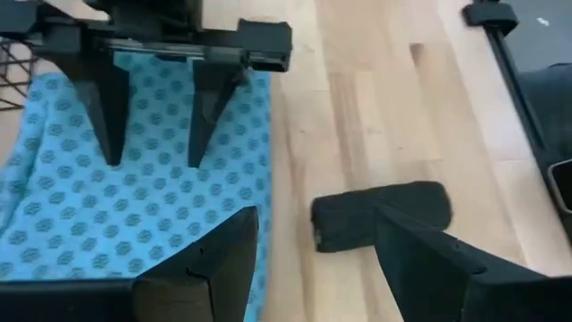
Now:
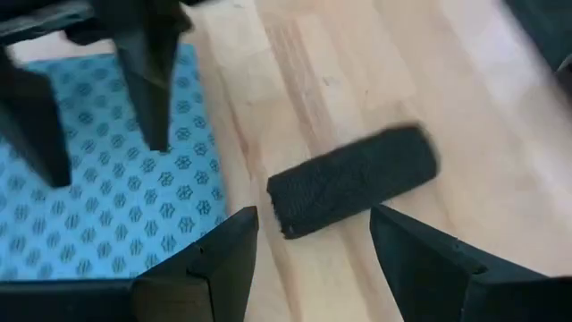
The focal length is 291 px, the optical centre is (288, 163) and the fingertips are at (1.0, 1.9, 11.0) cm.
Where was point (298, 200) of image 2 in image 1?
[334, 223]
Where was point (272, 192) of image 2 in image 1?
[313, 211]
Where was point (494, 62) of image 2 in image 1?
[501, 151]
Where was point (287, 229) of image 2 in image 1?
[324, 244]
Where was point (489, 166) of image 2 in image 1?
[487, 231]
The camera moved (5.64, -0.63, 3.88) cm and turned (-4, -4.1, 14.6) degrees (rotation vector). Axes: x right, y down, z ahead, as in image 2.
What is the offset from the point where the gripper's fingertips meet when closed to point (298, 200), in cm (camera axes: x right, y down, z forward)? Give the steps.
Same point in image 1: (334, 223)
Lens distortion: small
Corrected for the turn = (334, 223) rotated by (4, 4.1, -14.6) degrees = (366, 187)
Shift in x = 366 − 298 = 68 px
Pixels from centre = 366 − 288 = 78 px
Depth = (focal length × move right − pixels from centre × move ahead) / shift = (291 × 5.64 − 78 × 3.88) / 68 = (1641.24 − 302.64) / 68 = 1338.6 / 68 = 19.7 cm
Right of the camera = (x − centre x) × depth / focal length = (298 − 288) × 19.7 / 291 = 0.7 cm
Down from the camera = (y − centre y) × depth / focal length = (200 − 163) × 19.7 / 291 = 2.5 cm
Offset = (right, down, depth) − fingertips = (0.7, 2.5, 19.7) − (1.0, 1.9, 11.0) = (-0.3, 0.6, 8.7) cm
Would closing now pinch that exact spot? no
